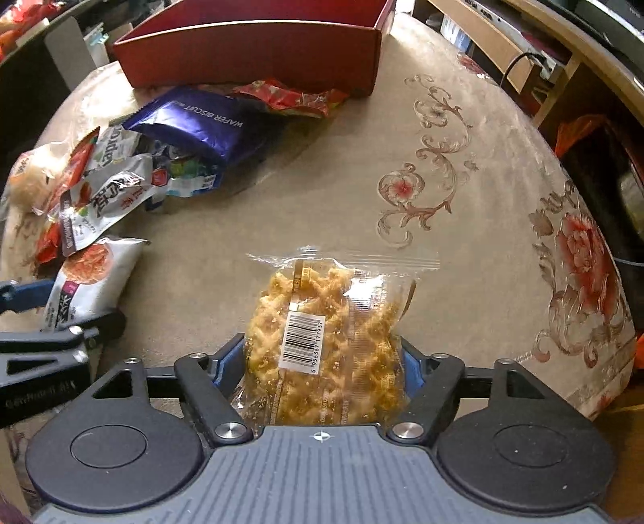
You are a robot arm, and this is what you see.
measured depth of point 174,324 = 16.1 centimetres.
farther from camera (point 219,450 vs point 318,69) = Point 318,69.
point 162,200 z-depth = 18.8 centimetres.
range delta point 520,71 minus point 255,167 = 6.2 centimetres.
